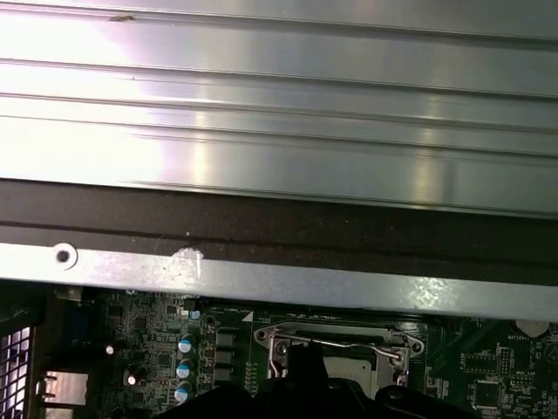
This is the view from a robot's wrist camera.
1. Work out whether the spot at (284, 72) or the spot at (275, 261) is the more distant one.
spot at (284, 72)
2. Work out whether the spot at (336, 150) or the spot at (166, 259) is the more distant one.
spot at (336, 150)
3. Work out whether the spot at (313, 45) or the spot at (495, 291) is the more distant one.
spot at (313, 45)
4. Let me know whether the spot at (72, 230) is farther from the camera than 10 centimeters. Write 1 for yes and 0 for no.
0
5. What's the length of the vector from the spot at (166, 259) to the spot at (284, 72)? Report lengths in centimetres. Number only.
21.1
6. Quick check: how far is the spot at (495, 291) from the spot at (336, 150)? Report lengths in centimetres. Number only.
19.7
